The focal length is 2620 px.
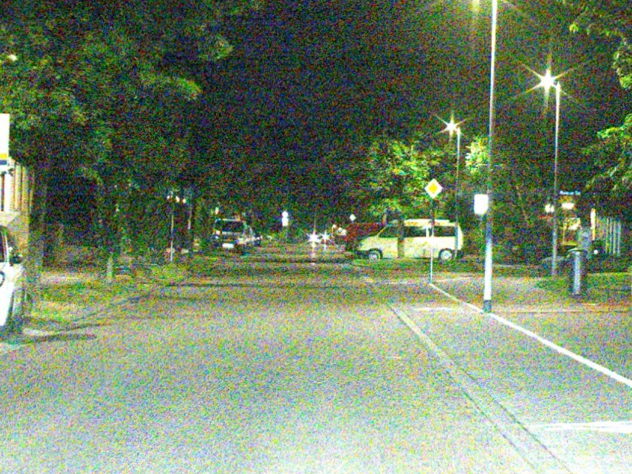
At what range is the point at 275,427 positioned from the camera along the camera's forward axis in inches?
783

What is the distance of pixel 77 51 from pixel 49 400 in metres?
22.2

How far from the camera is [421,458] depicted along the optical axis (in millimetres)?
17270

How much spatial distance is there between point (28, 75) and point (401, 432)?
2485 cm

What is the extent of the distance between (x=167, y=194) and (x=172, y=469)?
55380mm

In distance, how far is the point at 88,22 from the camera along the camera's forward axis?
152 ft

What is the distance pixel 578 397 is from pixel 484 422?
2769 mm

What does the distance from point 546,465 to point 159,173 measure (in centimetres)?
5510

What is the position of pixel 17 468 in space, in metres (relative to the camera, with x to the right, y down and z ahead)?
(-1.82, 1.39, 15.91)

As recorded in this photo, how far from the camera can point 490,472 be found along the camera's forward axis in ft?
53.9

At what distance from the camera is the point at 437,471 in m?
16.5

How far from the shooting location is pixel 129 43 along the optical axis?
43.4 meters

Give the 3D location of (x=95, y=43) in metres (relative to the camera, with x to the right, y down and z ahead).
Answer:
(-3.71, -3.23, 44.07)

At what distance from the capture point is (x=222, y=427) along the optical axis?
1979 cm

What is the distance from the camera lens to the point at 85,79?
4402cm

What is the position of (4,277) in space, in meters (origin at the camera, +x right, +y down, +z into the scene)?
(-4.13, 0.54, 34.78)

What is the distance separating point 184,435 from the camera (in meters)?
18.9
